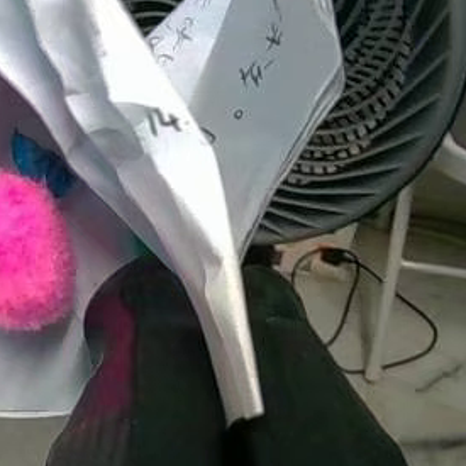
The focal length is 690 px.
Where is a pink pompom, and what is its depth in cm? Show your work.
Location: (5, 249)
Opposite edges: (4, 171), (4, 329)
Span in the image = 329 - 171 = 158 px
Physical span ~ 2.3 cm
Depth = focal length * physical span / span in the image = 690 * 2.3 / 158 = 10.0 cm
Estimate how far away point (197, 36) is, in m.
0.12
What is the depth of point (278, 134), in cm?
11.4
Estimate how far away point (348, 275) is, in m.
1.16
